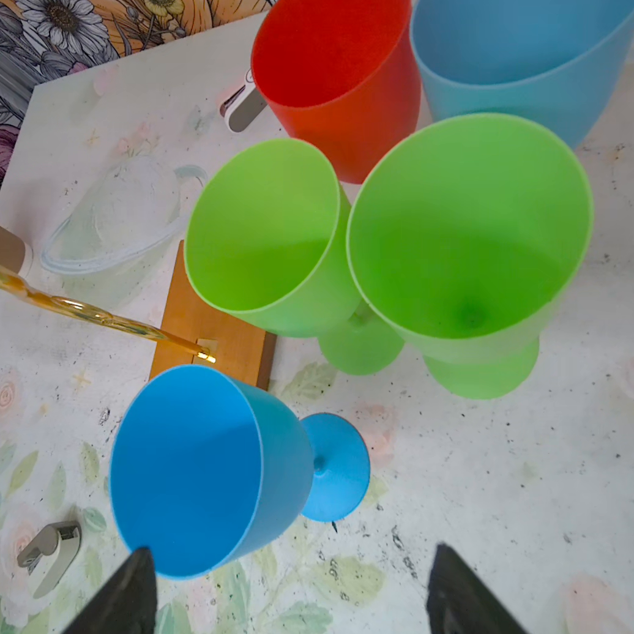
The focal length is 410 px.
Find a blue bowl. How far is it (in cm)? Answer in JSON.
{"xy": [525, 18], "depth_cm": 20.1}
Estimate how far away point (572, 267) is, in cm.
13.3
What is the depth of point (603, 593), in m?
0.231
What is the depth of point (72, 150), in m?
0.591
